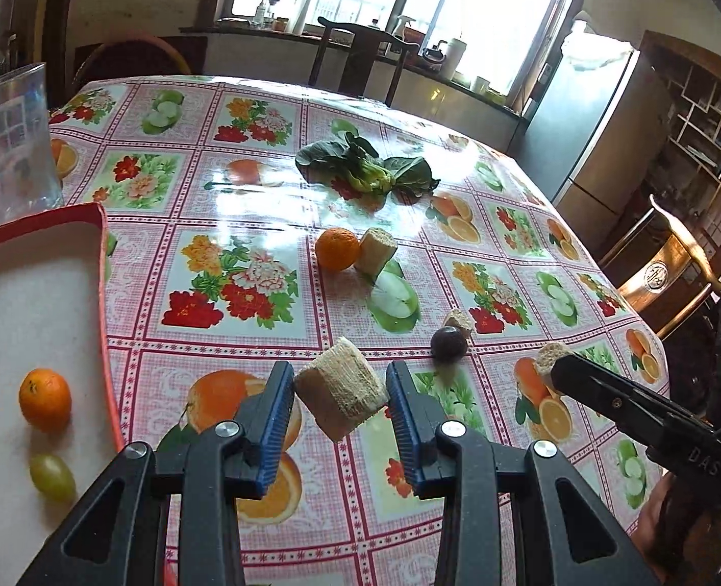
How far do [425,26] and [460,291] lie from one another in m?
1.665

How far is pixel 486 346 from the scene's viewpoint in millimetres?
258

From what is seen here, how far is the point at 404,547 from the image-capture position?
13.3 cm

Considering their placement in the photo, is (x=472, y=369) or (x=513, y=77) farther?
(x=513, y=77)

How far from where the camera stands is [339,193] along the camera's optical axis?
0.334 meters

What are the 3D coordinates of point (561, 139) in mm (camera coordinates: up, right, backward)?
(778, 1053, -1235)

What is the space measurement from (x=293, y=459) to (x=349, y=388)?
0.081 meters

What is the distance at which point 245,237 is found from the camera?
24.7 centimetres

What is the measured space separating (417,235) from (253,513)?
29.3 cm

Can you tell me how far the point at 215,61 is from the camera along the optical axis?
42.85 inches

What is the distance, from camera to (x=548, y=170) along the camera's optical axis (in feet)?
4.372

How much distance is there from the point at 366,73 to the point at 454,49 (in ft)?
1.826

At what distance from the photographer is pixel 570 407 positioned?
0.799 feet

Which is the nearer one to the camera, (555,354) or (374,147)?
(555,354)

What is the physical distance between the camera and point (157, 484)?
5.8 cm

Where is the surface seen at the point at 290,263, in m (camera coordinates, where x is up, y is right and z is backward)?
(0.024, -0.056, -0.245)

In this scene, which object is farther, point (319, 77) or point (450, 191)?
point (319, 77)

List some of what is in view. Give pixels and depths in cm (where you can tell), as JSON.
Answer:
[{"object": "green grape tomato", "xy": [52, 477]}, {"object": "dark round fruit", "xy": [448, 343], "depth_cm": 22.2}, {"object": "red-rimmed tray", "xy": [96, 281]}, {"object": "bench", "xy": [253, 332], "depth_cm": 19.6}, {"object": "short chunk", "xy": [458, 320], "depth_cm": 23.9}, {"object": "sugarcane-like chunk", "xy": [341, 395], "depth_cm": 10.4}]
